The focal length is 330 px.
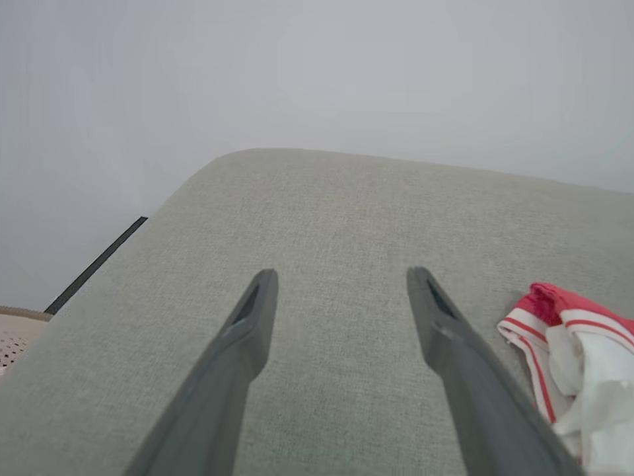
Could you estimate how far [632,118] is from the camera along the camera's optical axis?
455 mm

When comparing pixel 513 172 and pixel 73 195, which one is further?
pixel 73 195

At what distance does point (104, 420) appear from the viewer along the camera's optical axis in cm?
20.1

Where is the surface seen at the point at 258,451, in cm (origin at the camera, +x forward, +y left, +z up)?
(18.2, 3.2, -11.7)

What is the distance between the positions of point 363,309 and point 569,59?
1.626 feet

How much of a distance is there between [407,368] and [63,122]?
80.2 centimetres

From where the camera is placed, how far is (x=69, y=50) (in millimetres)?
639

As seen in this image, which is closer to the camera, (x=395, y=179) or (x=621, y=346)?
(x=621, y=346)

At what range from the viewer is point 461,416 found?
67mm

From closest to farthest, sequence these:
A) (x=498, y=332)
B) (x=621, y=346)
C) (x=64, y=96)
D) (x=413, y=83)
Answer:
(x=621, y=346) → (x=498, y=332) → (x=413, y=83) → (x=64, y=96)

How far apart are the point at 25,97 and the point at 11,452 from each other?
2.154ft

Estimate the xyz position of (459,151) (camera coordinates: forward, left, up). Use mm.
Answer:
(560, -254, 155)

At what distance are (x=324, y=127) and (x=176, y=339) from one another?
46.7 centimetres

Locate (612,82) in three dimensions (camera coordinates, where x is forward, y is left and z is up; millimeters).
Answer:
(433, -442, 234)

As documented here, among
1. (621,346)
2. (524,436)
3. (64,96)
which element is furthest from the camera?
(64,96)

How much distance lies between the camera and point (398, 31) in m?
0.465

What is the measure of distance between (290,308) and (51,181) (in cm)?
70.8

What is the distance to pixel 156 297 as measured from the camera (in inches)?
10.68

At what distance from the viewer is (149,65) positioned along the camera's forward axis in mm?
613

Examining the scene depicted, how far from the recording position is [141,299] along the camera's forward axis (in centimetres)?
27.1

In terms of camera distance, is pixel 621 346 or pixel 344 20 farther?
pixel 344 20

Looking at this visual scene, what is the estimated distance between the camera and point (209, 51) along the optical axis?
1.844ft

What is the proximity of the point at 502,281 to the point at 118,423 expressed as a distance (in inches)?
10.99
